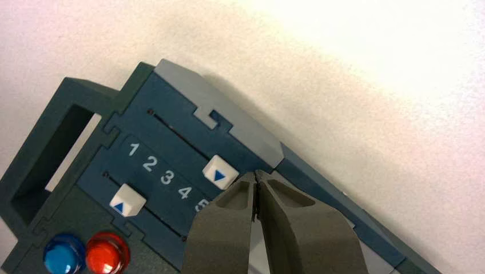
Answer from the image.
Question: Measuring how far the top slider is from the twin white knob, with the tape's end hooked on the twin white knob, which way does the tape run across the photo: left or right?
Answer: Right

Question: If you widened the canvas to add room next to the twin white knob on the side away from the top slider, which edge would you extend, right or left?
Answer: Left

